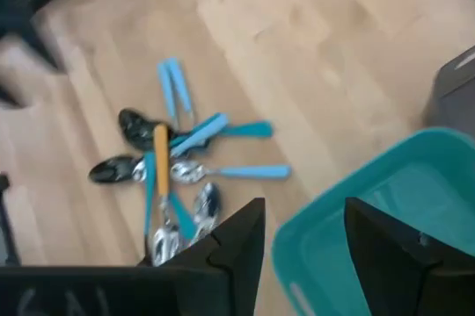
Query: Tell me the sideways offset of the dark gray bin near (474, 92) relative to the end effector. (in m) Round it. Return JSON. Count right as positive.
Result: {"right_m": 0.21}
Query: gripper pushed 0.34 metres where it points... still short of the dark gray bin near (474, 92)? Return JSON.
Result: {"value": false}
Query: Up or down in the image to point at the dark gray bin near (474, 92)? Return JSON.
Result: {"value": "up"}
